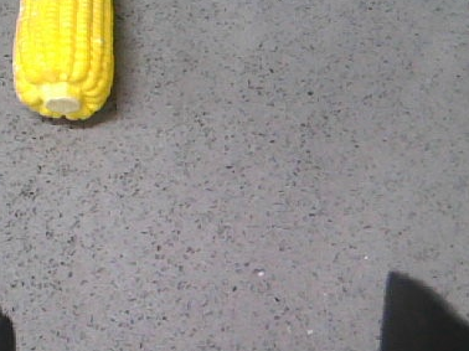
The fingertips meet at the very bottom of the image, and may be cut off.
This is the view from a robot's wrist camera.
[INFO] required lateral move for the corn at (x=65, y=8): Left
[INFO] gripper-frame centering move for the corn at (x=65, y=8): 7.0 cm left / 4.1 cm up
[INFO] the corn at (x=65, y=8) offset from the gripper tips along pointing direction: 22.9 cm
